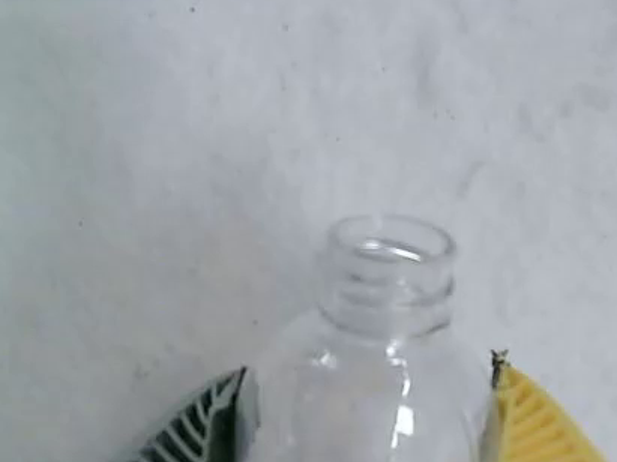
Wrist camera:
1. What is the direct line distance between the surface at [428, 230] and the surface at [352, 39]? Reply in plain English.
Around 56 millimeters, point to point.
2. What is the direct line distance between the surface at [431, 261] and the surface at [605, 336]? Reply in plain English.
Around 44 millimeters, point to point.
3. What is the direct line distance between the surface at [123, 24] and the surface at [554, 248]? Reply in plain English.
Around 133 millimeters, point to point.
4. the camera and the surface at [352, 39] less than 80 millimeters apart? True or false?
False.
5. Depth of the surface at [605, 336] from the viewer? Reply in plain English.
156 millimeters or so.
6. Give me the range from the camera to the surface at [554, 248]. Reply in plain English.
About 162 millimeters.
7. If I'm looking through this camera, how far away is the surface at [428, 230]? Reply in plain English.
Looks like 168 millimeters.
